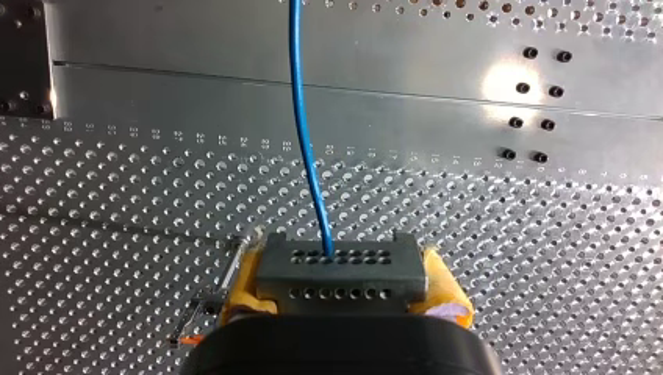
What depth does the camera see the spot at [316, 42] at? No need to be exact.
around 41 cm
What depth does the camera see the spot at [164, 194] at? No need to be exact.
around 45 cm
What depth does the camera see the spot at [246, 236] at? No need to be exact.
around 47 cm
What depth does the camera see the spot at [188, 121] at? No need to be exact.
around 43 cm
